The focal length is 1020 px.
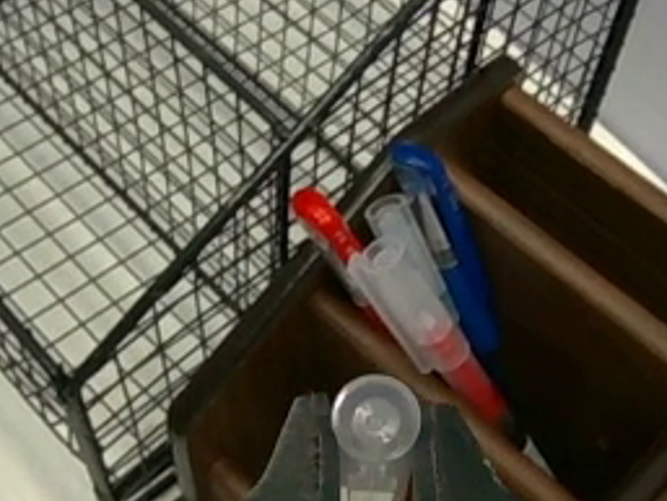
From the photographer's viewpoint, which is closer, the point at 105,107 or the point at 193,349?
the point at 193,349

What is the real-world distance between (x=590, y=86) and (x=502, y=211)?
0.134 m

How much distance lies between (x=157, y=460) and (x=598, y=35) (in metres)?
0.209

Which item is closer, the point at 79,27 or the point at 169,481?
the point at 169,481

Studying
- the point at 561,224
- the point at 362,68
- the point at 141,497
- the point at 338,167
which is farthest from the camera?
the point at 338,167

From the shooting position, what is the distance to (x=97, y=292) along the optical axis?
395 millimetres

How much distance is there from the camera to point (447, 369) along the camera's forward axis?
0.850ft

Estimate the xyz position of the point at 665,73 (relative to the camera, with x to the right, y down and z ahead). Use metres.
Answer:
(0.138, -0.073, 0.417)

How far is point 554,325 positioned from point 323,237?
6.6cm

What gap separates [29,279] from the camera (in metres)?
0.399

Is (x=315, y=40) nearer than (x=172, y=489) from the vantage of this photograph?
No

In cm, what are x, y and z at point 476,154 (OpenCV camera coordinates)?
(4.1, -2.7, 28.8)

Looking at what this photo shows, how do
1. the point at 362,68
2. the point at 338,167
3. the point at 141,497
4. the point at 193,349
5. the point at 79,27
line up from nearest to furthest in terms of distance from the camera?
the point at 362,68 < the point at 141,497 < the point at 193,349 < the point at 338,167 < the point at 79,27

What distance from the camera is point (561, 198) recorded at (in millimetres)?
284

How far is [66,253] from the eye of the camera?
1.324ft

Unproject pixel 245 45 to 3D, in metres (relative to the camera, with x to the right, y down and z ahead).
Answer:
(-0.040, -0.094, 0.474)

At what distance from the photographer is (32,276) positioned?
39.7cm

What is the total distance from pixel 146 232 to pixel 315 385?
13.7 cm

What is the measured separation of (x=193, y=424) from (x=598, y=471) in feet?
0.378

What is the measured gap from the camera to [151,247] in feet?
1.334

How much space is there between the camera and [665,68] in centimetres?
41.5

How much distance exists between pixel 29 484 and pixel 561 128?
21.4 centimetres

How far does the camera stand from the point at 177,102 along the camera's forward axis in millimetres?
453
